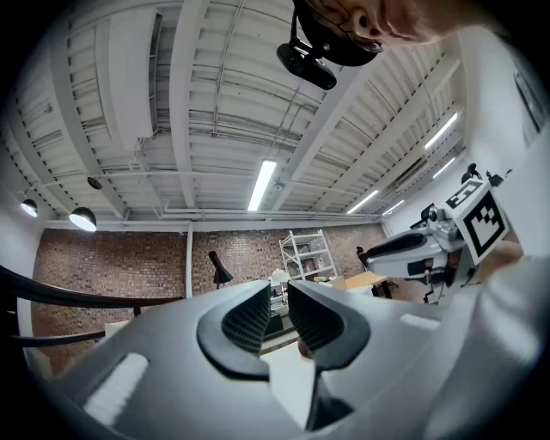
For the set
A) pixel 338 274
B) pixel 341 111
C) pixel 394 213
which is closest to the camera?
pixel 341 111

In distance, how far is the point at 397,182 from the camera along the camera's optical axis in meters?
3.629

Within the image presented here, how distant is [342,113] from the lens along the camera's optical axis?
142.3 cm

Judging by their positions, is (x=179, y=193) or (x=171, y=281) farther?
(x=179, y=193)

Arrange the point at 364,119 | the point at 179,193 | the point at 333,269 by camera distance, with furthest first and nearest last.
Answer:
the point at 333,269 → the point at 179,193 → the point at 364,119

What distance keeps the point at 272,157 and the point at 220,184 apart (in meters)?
1.176

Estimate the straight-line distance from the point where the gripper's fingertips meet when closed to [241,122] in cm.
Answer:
208.6

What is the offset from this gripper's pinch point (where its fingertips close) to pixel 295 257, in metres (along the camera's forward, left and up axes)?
(2.693, -0.359, -0.836)

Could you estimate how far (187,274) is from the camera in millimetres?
2055

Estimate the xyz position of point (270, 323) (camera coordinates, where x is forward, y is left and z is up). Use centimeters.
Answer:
(56.9, 4.4, -55.5)

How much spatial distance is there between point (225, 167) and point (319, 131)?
1650 mm

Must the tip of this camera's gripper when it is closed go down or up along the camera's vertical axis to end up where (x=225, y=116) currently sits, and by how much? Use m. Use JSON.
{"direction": "up", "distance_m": 1.415}

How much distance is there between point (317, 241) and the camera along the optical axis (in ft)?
11.981

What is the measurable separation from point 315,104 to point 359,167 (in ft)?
6.005

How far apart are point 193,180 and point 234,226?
138.5 cm

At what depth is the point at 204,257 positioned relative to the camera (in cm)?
245.5

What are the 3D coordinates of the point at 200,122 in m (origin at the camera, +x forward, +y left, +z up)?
(1.387, 1.061, 1.294)

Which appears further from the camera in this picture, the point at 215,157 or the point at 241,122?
the point at 215,157

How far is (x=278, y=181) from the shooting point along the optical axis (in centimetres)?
215.6

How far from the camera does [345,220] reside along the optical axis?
4944 millimetres

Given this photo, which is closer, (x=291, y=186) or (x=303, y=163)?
(x=303, y=163)

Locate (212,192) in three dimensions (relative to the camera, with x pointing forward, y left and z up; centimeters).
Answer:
(259.3, 141.1, 54.3)

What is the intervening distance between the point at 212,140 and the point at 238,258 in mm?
2324

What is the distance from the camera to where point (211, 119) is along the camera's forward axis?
55.17 inches

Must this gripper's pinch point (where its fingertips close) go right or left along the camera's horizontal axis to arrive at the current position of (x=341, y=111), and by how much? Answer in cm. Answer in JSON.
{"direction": "right", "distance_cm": 84.8}

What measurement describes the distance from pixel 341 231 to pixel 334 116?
13.162 feet

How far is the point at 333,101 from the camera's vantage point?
4.318 feet
